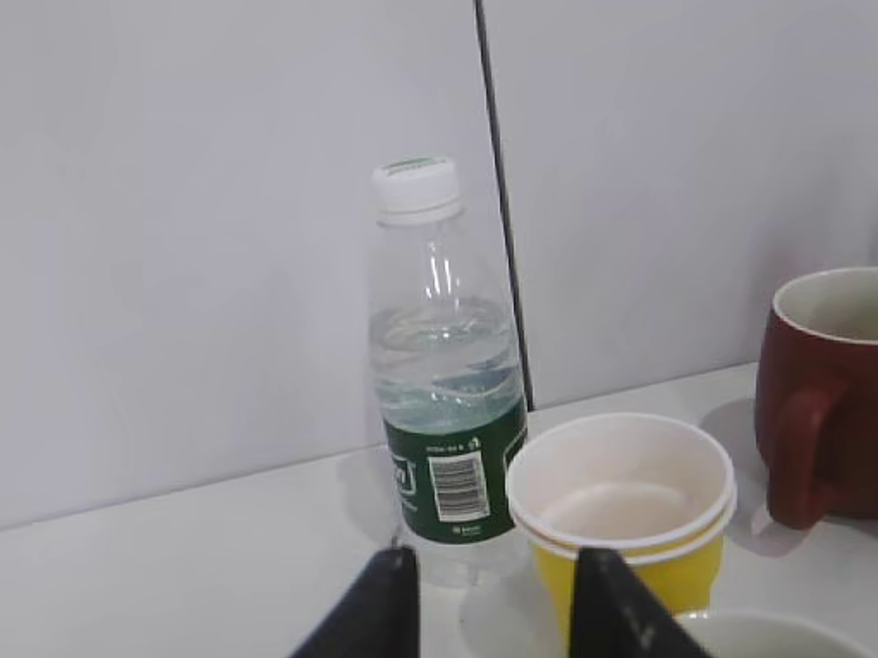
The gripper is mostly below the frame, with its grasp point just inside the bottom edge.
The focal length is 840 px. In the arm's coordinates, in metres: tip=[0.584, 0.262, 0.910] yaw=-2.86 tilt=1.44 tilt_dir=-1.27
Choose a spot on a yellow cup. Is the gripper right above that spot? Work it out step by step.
Yellow cup: at (631, 517)
Going straight down, the gripper lands: below the picture
Offset right in the picture ≈ 0.041 m
Offset up in the picture ≈ 0.148 m
Picture right, in the arm's axes = (cos(yaw), sin(yaw)) = (cos(-2.86), sin(-2.86)) = (-0.961, -0.278)
Picture up, in the arm's axes = (-sin(yaw), cos(yaw)) = (0.278, -0.961)
Move = offset right × picture right + offset up × picture up = 0.041 × (-0.961, -0.278) + 0.148 × (0.278, -0.961) = (0.002, -0.154) m
New position = tip + move = (0.584, 0.262) + (0.002, -0.154) = (0.586, 0.108) m
Distance to move = √(0.002² + (-0.154)²) = 0.154 m
Lined up (within 0.02 m)? 0.154 ≥ 0.02, so no
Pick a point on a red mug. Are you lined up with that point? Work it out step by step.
Red mug: at (868, 387)
Going straight down, the gripper lands: below the picture
Offset right in the picture ≈ 0.138 m
Offset up in the picture ≈ 0.196 m
Picture right, in the arm's axes = (cos(yaw), sin(yaw)) = (cos(-2.86), sin(-2.86)) = (-0.961, -0.278)
Picture up, in the arm's axes = (-sin(yaw), cos(yaw)) = (0.278, -0.961)
Move = offset right × picture right + offset up × picture up = 0.138 × (-0.961, -0.278) + 0.196 × (0.278, -0.961) = (-0.078, -0.227) m
New position = tip + move = (0.584, 0.262) + (-0.078, -0.227) = (0.506, 0.035) m
Distance to move = √((-0.078)² + (-0.227)²) = 0.240 m
Lined up (within 0.02 m)? 0.240 ≥ 0.02, so no
